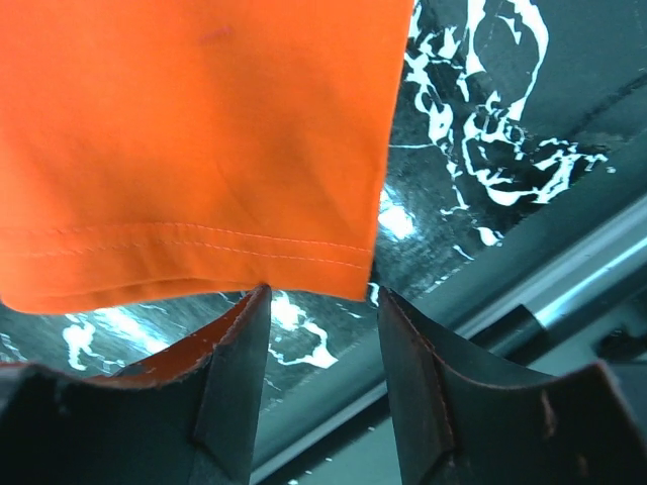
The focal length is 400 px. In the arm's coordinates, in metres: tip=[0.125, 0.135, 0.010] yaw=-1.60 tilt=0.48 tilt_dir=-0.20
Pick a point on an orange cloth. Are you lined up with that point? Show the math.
Orange cloth: pixel (194, 143)
Spot straight below the gripper: (322, 295)
Offset right in the image ≈ -0.039 m
Offset up in the image ≈ 0.058 m
Image right, in the arm's axes = (cos(yaw), sin(yaw)) = (cos(-1.60), sin(-1.60)) = (-0.029, -1.000)
Image up, in the arm's axes = (-sin(yaw), cos(yaw)) = (1.000, -0.029)
Move = offset right · image right + offset up · image up = -0.039 · (-0.029, -1.000) + 0.058 · (1.000, -0.029) = (0.059, 0.037) m
Target = tip + move = (0.125, 0.135) + (0.059, 0.037) = (0.184, 0.172) m
Distance to move = √(0.059² + 0.037²) = 0.070 m
Lined up (within 0.02 m)? 0.070 ≥ 0.02, so no
